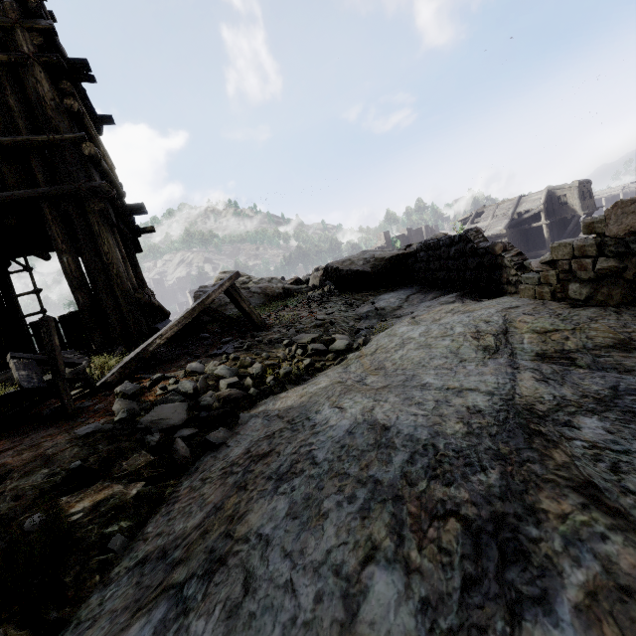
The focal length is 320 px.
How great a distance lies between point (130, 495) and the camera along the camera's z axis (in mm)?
1457

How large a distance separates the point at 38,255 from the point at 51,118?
3.79m

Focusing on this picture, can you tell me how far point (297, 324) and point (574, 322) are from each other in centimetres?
319

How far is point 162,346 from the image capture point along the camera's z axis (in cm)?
491

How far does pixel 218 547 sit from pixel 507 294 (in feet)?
12.0

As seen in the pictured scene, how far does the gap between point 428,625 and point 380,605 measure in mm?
109

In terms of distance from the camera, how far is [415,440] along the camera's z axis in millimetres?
1230

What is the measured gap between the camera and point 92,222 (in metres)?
5.62

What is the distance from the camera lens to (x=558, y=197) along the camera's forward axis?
32.6 m

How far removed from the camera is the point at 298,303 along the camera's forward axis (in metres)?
6.59

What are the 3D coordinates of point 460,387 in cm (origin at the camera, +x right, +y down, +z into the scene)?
(75, 36, 167)

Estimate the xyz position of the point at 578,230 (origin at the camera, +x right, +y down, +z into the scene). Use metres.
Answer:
(27.76, -9.36, 33.84)

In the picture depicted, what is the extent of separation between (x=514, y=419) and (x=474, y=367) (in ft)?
2.41

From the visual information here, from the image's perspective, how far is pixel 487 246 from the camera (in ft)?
12.2

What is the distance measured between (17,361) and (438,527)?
300 cm

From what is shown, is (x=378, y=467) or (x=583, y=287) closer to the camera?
(x=378, y=467)

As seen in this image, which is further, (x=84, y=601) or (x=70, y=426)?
(x=70, y=426)

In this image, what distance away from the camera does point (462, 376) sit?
183 centimetres

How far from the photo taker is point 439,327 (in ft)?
9.25

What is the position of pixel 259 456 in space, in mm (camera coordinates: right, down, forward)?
(-286, 681, 1562)

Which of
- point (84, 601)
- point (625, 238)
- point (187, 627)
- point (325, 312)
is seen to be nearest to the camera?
point (187, 627)

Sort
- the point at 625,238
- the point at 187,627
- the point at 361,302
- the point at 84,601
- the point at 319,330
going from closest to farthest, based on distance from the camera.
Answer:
the point at 187,627 < the point at 84,601 < the point at 625,238 < the point at 319,330 < the point at 361,302

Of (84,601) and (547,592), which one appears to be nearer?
(547,592)
